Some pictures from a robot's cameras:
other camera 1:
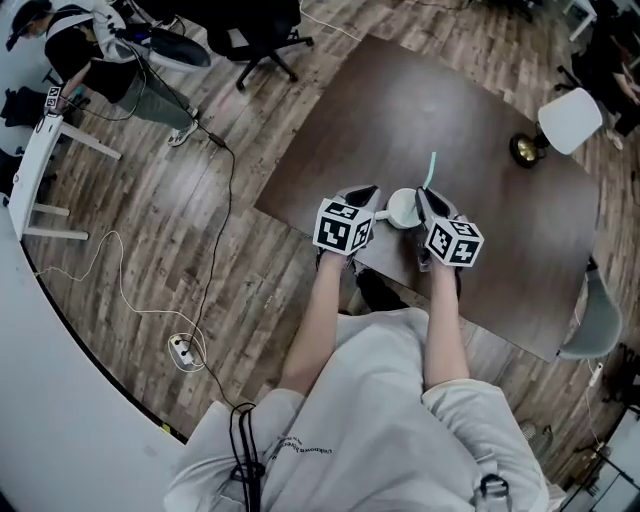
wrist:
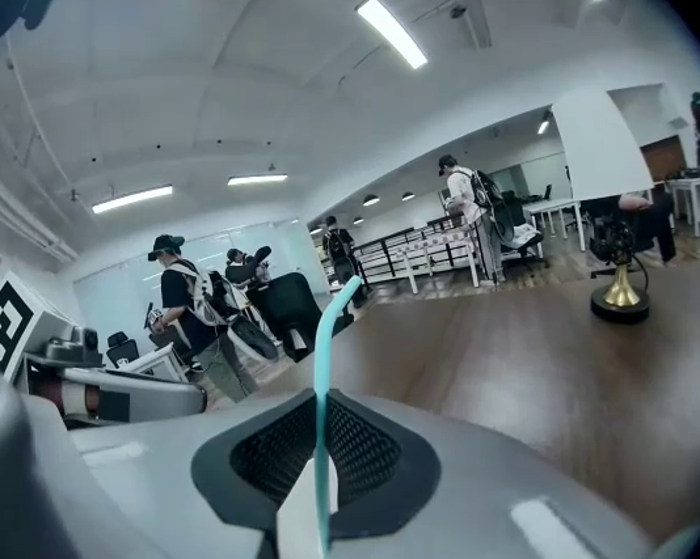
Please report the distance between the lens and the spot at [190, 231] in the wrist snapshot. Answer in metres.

3.16 m

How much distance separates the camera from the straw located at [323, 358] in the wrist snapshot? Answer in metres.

0.10 m

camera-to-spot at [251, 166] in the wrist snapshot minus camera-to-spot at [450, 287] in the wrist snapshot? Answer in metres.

1.02 m

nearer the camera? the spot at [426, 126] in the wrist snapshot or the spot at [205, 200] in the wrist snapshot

The spot at [426, 126] in the wrist snapshot

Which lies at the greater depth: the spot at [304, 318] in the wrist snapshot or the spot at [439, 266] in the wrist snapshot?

The spot at [439, 266] in the wrist snapshot

